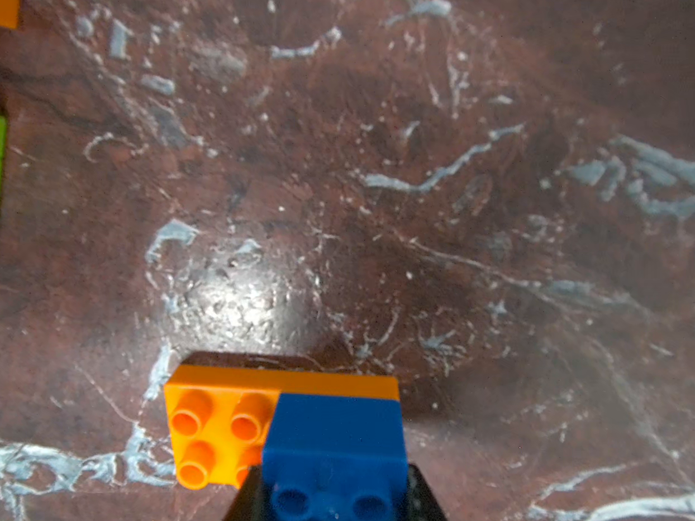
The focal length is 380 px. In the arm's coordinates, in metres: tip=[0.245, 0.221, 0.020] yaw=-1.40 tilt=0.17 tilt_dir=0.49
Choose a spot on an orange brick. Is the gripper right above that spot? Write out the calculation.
Orange brick: at (210, 432)
Where the gripper would land: (332, 483)
Gap right in the image ≈ -0.035 m
Gap up in the image ≈ 0.005 m
Image right, in the arm's axes = (cos(yaw), sin(yaw)) = (cos(-1.40), sin(-1.40)) = (0.170, -0.985)
Image up, in the arm's axes = (-sin(yaw), cos(yaw)) = (0.985, 0.170)
Move = gap right · image right + gap up · image up = -0.035 · (0.170, -0.985) + 0.005 · (0.985, 0.170) = (-0.001, 0.035) m
New position = tip + move = (0.245, 0.221) + (-0.001, 0.035) = (0.244, 0.256) m
Distance to move = √((-0.001)² + 0.035²) = 0.035 m
Lined up (within 0.02 m)? 0.035 ≥ 0.02, so no
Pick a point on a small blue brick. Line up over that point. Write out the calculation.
Small blue brick: at (334, 443)
Where the gripper would land: (332, 483)
Gap right in the image ≈ 0.001 m
Gap up in the image ≈ 0.016 m
Image right, in the arm's axes = (cos(yaw), sin(yaw)) = (cos(-1.40), sin(-1.40)) = (0.170, -0.985)
Image up, in the arm's axes = (-sin(yaw), cos(yaw)) = (0.985, 0.170)
Move = gap right · image right + gap up · image up = 0.001 · (0.170, -0.985) + 0.016 · (0.985, 0.170) = (0.016, 0.002) m
New position = tip + move = (0.245, 0.221) + (0.016, 0.002) = (0.261, 0.223) m
Distance to move = √(0.016² + 0.002²) = 0.016 m
Lined up before the move (within 0.02 m)? 0.016 < 0.02, so yes
